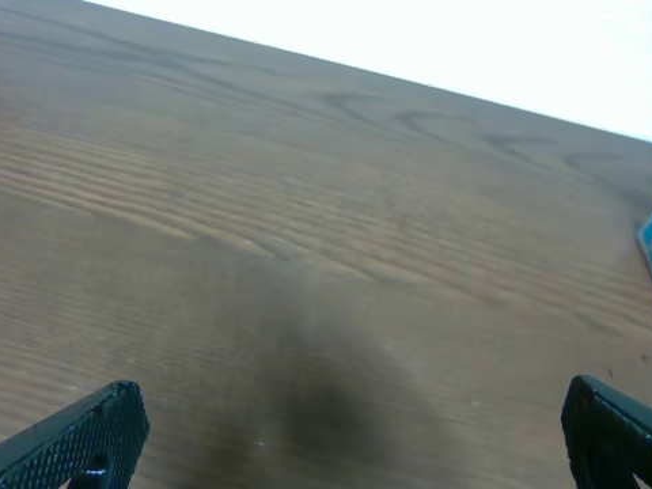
[INFO] the surface at [457, 444] observed depth: 10.1 in
[INFO] the surface at [26, 470] observed depth: 2.5 in
[INFO] distance camera to the surface at [378, 170]: 17.0 in
[INFO] the surface at [268, 433] distance from viewpoint: 9.7 in
[INFO] farther target (the surface at [595, 249], the surface at [554, 29]): The surface at [554, 29]
[INFO] depth of the surface at [34, 146]: 14.9 in
[INFO] line length the surface at [457, 444] to the surface at [595, 249]: 10.1 in
